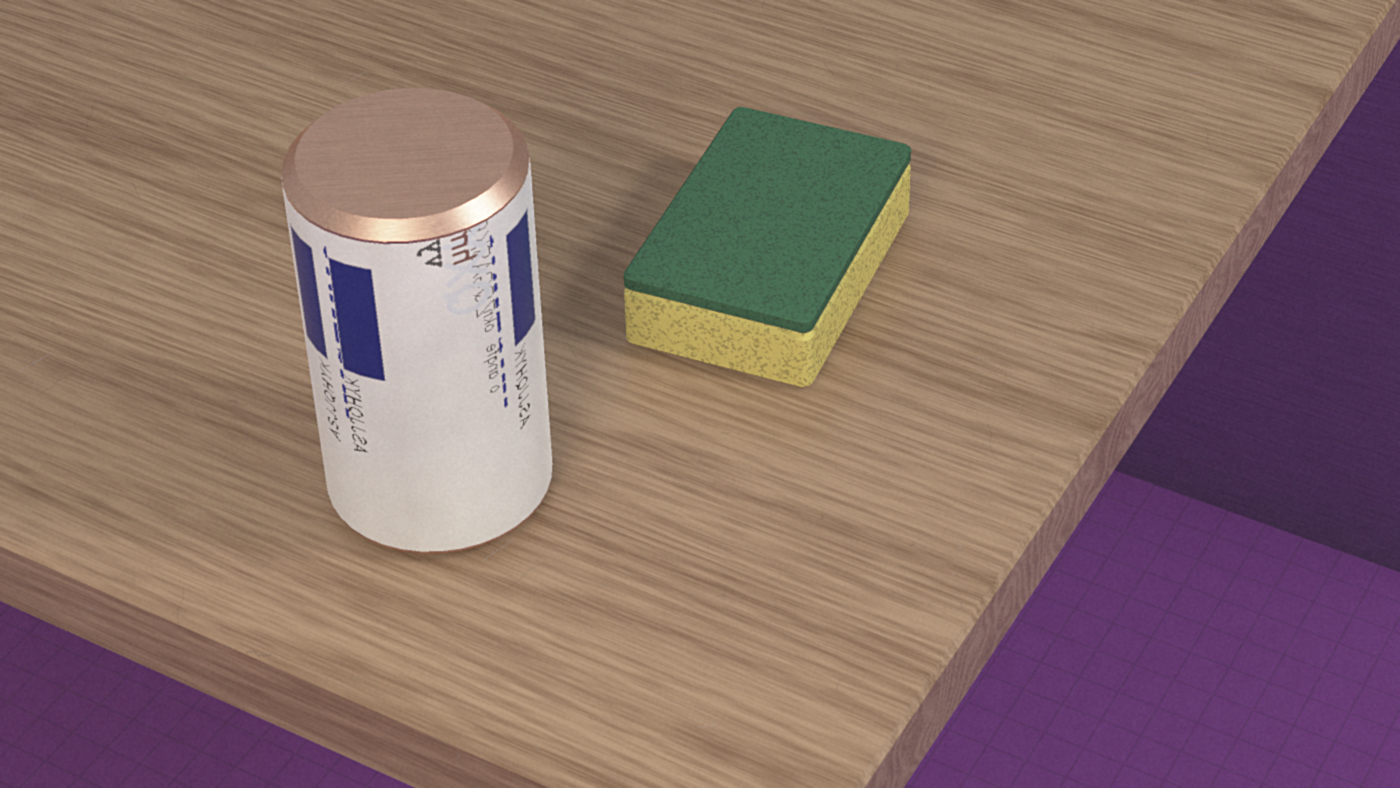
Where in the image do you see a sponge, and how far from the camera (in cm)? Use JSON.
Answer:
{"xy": [768, 246], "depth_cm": 85.3}

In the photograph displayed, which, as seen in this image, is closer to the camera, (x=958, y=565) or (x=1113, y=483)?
(x=958, y=565)

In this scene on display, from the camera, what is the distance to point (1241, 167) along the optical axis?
0.925 metres

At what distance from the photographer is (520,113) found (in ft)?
3.133

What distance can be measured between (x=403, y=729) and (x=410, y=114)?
167mm

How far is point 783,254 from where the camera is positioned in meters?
0.850

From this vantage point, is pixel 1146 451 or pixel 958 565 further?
pixel 1146 451

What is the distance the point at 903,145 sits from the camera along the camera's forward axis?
890 mm

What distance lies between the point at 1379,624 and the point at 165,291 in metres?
0.919

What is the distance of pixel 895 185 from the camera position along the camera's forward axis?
882 mm

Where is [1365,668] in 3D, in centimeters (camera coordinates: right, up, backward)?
(37.7, -15.5, -157.1)

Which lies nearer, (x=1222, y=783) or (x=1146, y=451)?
(x=1222, y=783)

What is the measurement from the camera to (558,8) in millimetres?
1002

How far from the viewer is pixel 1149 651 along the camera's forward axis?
1.583 meters

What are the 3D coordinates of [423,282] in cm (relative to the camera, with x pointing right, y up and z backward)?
(-7.2, 2.9, -72.5)

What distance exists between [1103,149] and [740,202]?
0.141 metres

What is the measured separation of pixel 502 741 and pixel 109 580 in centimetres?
13.1

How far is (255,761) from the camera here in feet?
5.033
